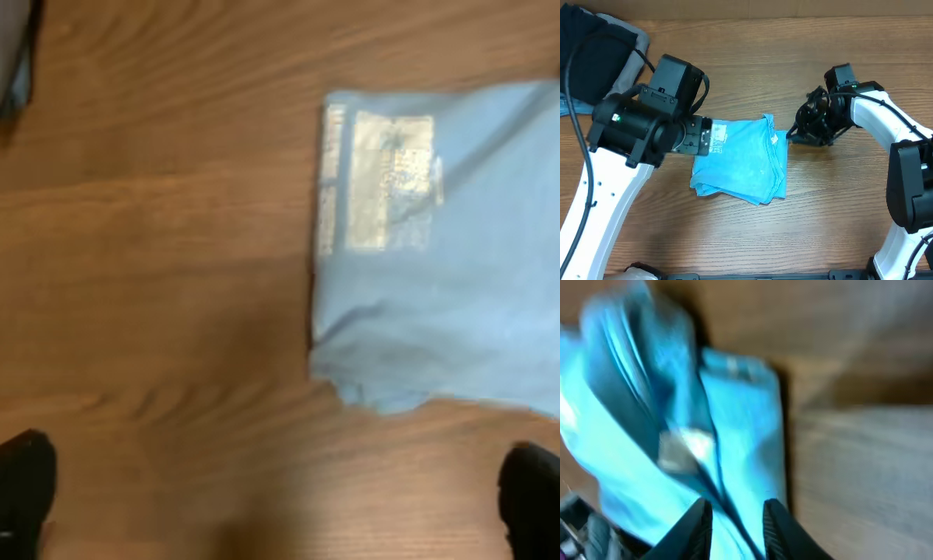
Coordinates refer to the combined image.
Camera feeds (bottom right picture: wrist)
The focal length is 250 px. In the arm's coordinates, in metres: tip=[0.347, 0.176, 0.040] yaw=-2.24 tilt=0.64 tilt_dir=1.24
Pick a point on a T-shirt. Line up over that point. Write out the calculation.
T-shirt: at (630, 435)
Where the gripper would land: (793, 441)
Gap right in the picture ≈ -0.085 m
Gap up in the picture ≈ -0.011 m (measured in the arm's xy plane; from this camera angle, the point appears above the landing spot)
Picture right, in the arm's axes = (cos(yaw), sin(yaw)) = (cos(-2.24), sin(-2.24)) = (-0.620, -0.784)
Picture up, in the arm's axes = (-sin(yaw), cos(yaw)) = (0.784, -0.620)
Move = gap right · picture right + gap up · picture up = -0.085 · (-0.620, -0.784) + (-0.011) · (0.784, -0.620) = (0.044, 0.073) m
Goal = tip + move = (0.347, 0.176) + (0.044, 0.073) = (0.391, 0.249) m
Length of the move = √(0.044² + 0.073²) = 0.085 m
Already lined up (within 0.02 m)? 0.085 ≥ 0.02, so no
